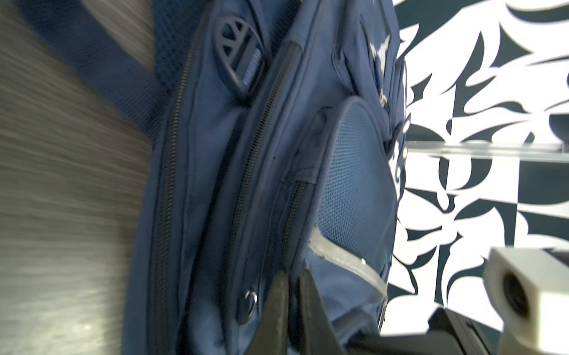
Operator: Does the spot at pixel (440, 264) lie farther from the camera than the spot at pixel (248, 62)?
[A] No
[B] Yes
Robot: B
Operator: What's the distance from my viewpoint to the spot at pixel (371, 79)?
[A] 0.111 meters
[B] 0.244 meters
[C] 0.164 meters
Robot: C
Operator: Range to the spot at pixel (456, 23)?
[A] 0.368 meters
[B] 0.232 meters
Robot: A
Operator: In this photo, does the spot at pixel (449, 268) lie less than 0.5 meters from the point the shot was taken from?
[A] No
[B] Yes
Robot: A
